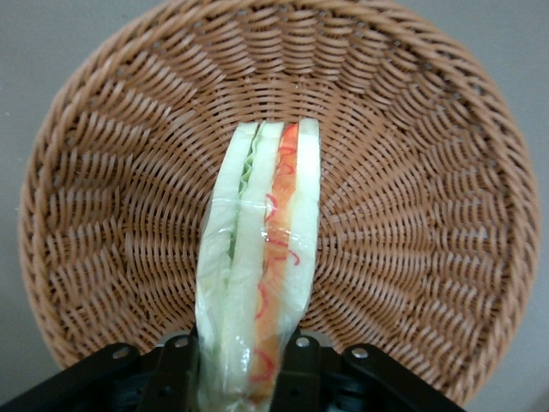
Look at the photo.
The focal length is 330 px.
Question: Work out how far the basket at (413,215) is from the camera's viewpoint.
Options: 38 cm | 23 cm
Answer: 23 cm

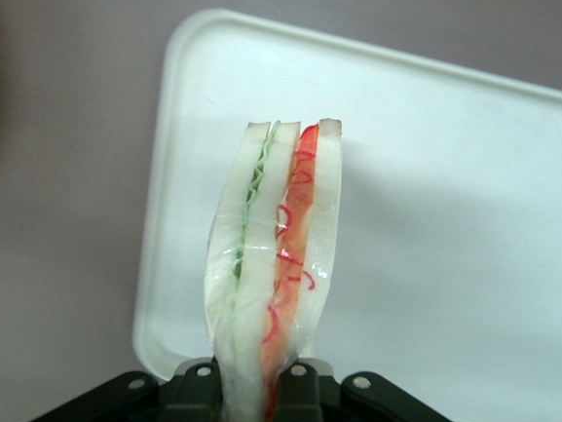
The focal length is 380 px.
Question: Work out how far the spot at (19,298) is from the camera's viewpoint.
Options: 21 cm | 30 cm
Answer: 30 cm

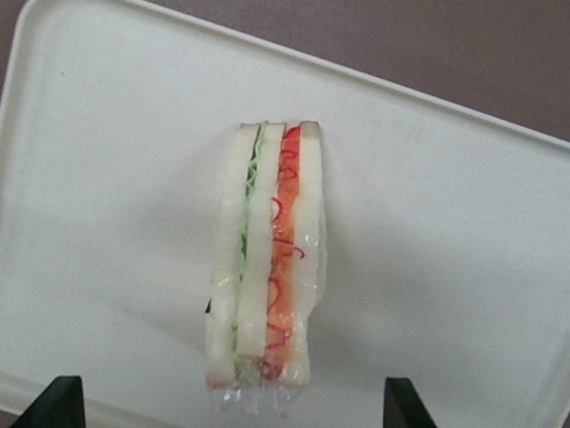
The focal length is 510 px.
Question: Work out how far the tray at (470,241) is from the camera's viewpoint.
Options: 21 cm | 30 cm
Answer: 30 cm

